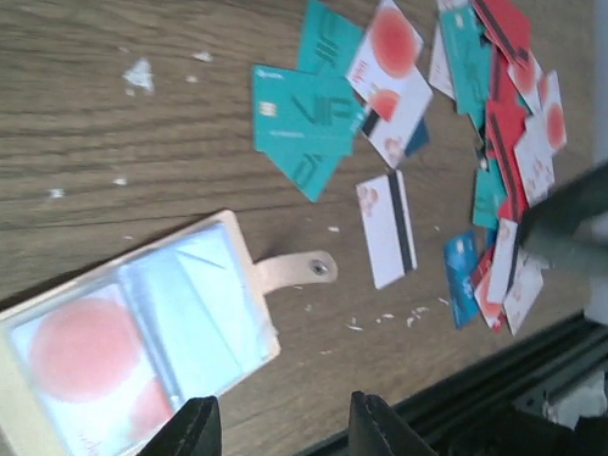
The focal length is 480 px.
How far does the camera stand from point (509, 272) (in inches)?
20.32

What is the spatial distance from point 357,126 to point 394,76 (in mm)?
61

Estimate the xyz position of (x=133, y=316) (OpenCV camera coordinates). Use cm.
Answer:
(-9.2, 4.8, 25.1)

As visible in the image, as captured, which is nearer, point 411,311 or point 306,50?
point 306,50

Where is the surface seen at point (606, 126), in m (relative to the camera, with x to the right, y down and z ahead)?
(0.417, -0.140, 0.679)

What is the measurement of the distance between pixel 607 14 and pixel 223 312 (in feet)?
2.248

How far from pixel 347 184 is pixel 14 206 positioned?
22.2 centimetres

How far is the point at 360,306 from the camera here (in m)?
0.373

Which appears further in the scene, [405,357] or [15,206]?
[405,357]

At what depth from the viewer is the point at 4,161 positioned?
0.711ft

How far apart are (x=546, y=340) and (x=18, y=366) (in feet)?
1.910

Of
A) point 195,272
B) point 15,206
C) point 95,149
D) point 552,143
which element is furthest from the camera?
point 552,143

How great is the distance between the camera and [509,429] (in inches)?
18.85

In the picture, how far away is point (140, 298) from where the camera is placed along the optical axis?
9.98 inches

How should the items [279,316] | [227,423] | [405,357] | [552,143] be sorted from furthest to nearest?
[552,143], [405,357], [279,316], [227,423]

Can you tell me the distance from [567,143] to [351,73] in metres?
0.372

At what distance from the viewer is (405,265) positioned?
40.6cm

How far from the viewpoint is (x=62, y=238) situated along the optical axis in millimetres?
233

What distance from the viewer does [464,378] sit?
0.476 metres

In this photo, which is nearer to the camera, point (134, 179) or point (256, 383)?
point (134, 179)

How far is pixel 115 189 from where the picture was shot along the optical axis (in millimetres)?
250

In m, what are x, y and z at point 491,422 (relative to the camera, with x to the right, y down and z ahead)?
(0.191, 0.198, 0.484)

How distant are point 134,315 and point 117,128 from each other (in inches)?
3.93
